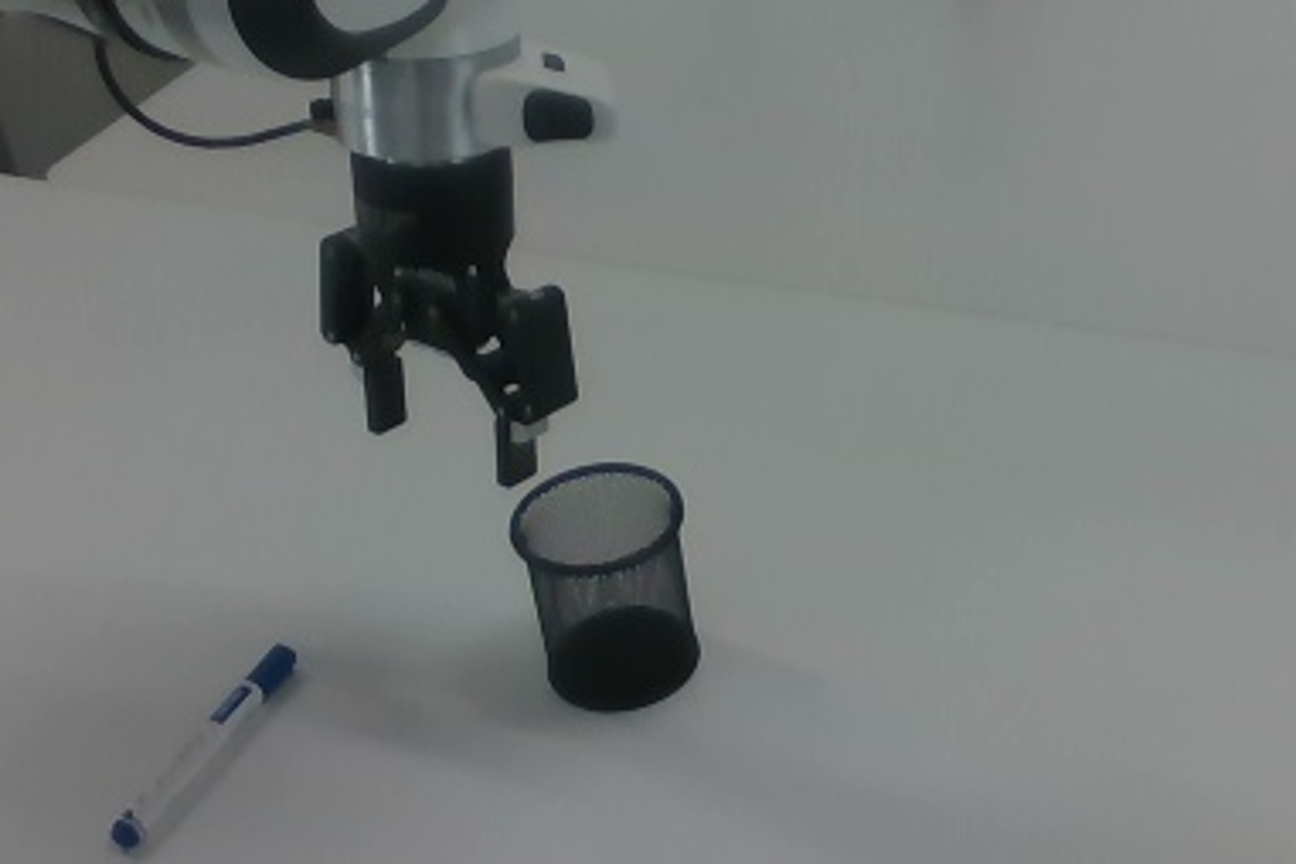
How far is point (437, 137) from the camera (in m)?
0.913
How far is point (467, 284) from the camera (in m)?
0.959
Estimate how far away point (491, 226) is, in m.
0.951
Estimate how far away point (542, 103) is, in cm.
92.1
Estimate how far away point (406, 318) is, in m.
0.997
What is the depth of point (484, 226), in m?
0.949
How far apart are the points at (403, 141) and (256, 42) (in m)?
0.112
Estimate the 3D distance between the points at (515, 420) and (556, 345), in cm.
4.5
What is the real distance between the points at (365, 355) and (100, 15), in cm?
23.3
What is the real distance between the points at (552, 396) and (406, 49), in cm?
17.7
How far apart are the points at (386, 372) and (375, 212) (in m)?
0.122
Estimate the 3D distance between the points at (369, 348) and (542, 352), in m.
0.115
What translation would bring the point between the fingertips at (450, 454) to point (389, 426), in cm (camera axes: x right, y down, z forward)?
-3.4, -1.3, 2.3
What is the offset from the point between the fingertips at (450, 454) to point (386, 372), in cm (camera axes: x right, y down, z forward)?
-3.4, -4.1, 1.1
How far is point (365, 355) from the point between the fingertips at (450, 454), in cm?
6.5
